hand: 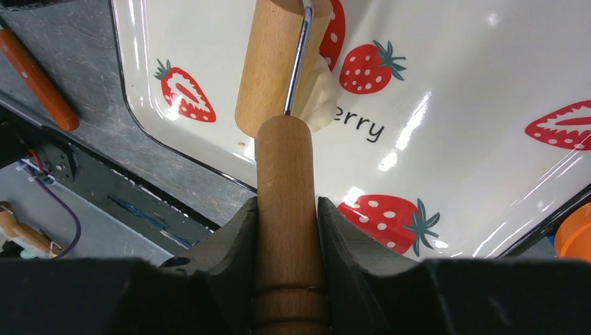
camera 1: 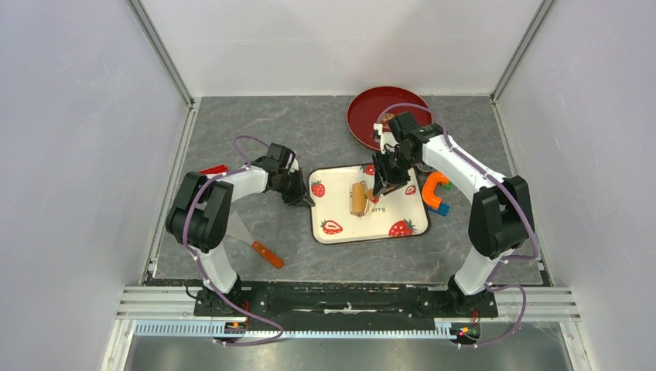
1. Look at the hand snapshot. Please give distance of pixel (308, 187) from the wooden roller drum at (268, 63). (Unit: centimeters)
7.8 centimetres.
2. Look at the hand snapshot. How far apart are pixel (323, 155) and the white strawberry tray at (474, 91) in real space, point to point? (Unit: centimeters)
11.4 centimetres.
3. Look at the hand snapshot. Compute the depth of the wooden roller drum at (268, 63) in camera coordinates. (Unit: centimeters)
16.9 centimetres.
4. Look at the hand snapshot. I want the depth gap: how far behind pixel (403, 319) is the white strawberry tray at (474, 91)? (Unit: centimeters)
13.0 centimetres.
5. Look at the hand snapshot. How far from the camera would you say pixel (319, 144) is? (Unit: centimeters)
24.4 centimetres.
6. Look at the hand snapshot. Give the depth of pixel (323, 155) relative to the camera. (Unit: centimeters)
24.9 centimetres.
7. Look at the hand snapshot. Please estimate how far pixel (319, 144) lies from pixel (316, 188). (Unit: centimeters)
4.7 centimetres.
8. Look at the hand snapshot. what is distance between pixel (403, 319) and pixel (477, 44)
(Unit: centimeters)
17.0 centimetres.
